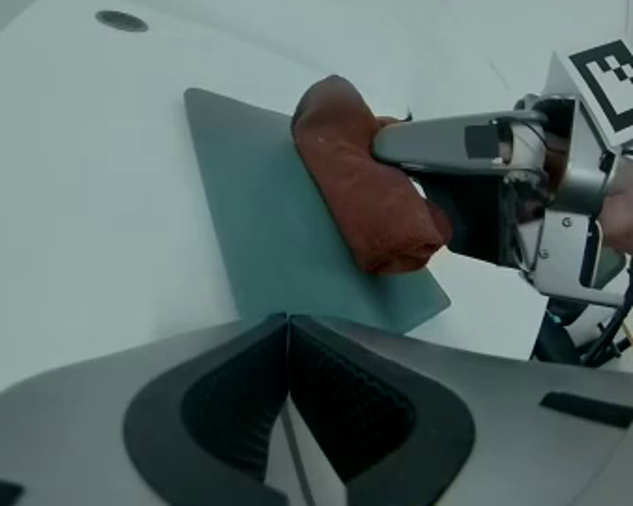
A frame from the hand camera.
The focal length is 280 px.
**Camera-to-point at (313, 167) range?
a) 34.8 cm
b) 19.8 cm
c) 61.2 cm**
b)

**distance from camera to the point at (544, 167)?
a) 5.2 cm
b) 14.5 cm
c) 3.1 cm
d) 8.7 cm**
b)

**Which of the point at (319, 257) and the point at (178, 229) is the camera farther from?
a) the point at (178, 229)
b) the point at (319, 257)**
b)

